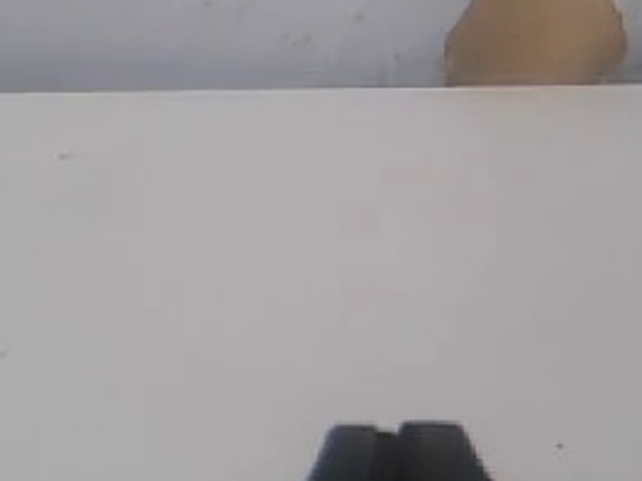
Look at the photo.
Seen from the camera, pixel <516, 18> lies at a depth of 73 cm.
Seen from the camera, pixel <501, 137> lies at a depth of 67 cm.
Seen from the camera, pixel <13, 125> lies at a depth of 72 cm.
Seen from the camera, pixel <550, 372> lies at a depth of 47 cm.
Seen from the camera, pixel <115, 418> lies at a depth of 46 cm.
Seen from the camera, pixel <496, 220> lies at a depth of 58 cm.
